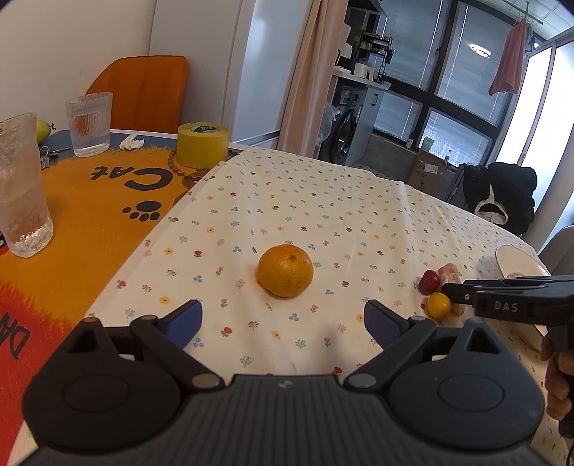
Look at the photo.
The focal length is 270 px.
Distance of the red fruit located at (x=429, y=284) relative to the whole orange located at (x=283, y=267)? I need it in m.
0.154 meters
Where along the depth axis is the whole orange located at (x=283, y=267), counting from the camera? I need it in m.
0.194 meters
Out of the yellow tape roll and the red fruit located at (x=429, y=284), which one is the farther away?
the yellow tape roll
